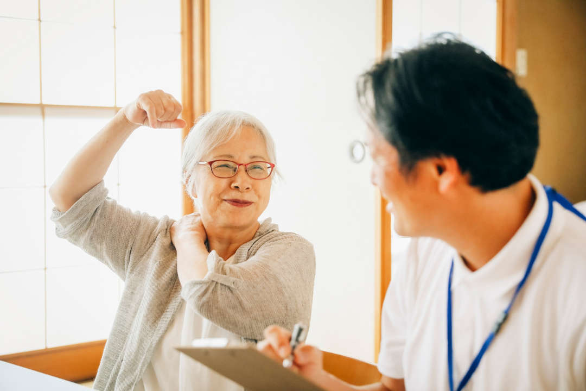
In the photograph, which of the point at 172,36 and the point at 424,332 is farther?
the point at 172,36

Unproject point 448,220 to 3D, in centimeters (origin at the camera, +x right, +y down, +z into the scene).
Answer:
(29, 5, 77)

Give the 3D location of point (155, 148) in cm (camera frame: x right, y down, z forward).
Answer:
(-88, -30, 268)

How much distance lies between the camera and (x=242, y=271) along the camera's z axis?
1.12 metres

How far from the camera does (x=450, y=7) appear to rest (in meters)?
2.69

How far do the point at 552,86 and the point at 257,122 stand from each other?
2.69 meters

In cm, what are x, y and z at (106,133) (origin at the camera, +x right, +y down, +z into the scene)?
(-59, -19, 131)

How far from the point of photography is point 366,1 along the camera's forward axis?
2.47 metres

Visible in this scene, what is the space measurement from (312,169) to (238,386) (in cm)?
177

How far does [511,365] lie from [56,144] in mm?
2498

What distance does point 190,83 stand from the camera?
8.87 ft

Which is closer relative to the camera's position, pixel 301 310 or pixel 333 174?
pixel 301 310

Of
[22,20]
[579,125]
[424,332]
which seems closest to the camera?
[424,332]

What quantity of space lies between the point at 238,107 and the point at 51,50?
1106 millimetres

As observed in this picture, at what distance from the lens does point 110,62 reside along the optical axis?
98.3 inches

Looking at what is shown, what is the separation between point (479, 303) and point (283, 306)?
503mm

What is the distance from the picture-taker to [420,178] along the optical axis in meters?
0.75

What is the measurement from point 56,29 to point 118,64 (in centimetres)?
35

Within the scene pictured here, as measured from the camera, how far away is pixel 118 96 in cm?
253

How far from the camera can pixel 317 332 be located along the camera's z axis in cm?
279

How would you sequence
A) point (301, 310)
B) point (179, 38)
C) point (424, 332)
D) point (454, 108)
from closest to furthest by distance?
point (454, 108) → point (424, 332) → point (301, 310) → point (179, 38)

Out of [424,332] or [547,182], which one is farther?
[547,182]

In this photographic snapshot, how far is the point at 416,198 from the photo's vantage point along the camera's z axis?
2.53 feet
